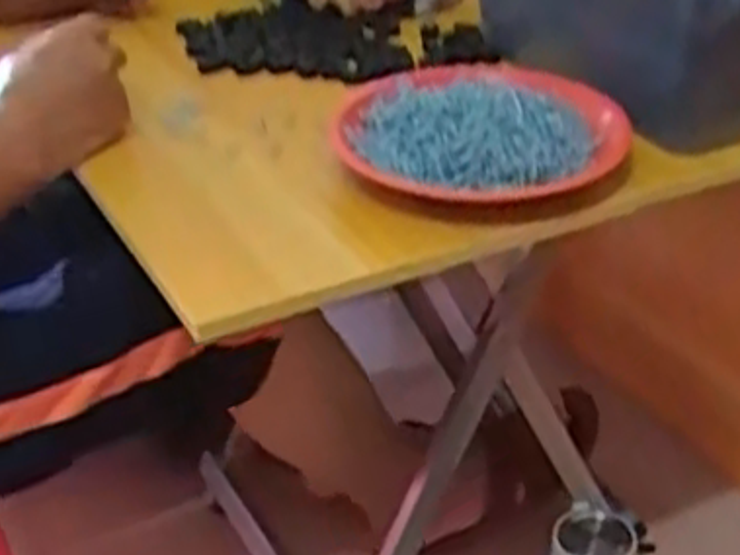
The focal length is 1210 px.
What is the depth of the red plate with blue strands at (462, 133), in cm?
84.4
